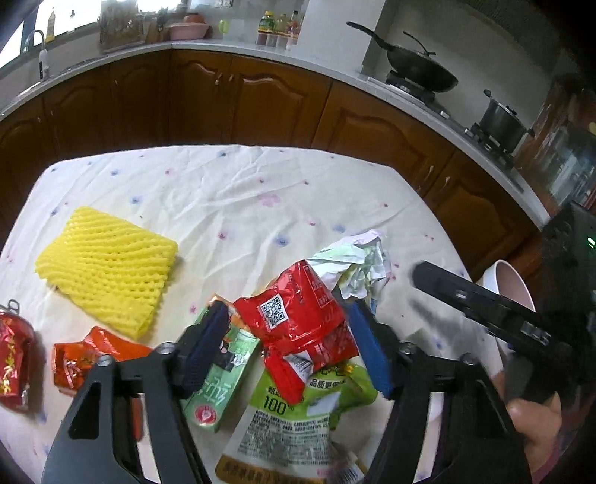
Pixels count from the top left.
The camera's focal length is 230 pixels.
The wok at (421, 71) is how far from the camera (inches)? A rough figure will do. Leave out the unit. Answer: 22
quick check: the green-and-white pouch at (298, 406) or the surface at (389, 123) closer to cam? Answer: green-and-white pouch at (298, 406)
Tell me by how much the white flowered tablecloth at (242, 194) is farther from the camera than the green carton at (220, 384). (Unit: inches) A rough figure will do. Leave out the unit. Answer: 6
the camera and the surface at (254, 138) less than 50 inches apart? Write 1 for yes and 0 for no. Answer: 1
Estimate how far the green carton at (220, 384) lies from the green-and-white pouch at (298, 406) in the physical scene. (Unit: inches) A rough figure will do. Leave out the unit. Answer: 2
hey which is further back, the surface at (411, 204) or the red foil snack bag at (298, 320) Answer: surface at (411, 204)
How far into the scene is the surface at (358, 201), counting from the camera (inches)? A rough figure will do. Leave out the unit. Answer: 12
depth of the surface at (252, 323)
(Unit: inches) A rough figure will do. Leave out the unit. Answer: 5
